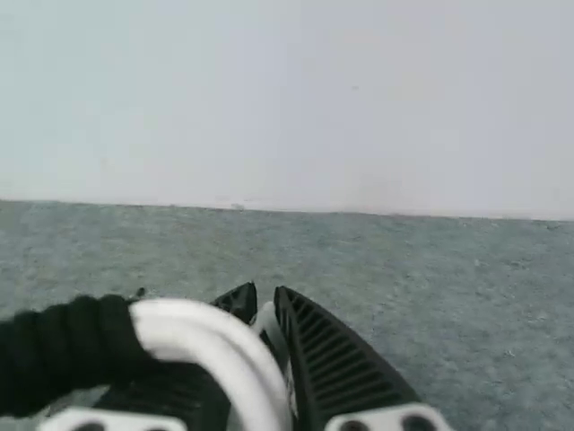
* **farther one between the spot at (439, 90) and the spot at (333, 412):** the spot at (439, 90)
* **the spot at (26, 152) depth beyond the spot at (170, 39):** 6 cm
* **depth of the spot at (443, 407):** 27 cm
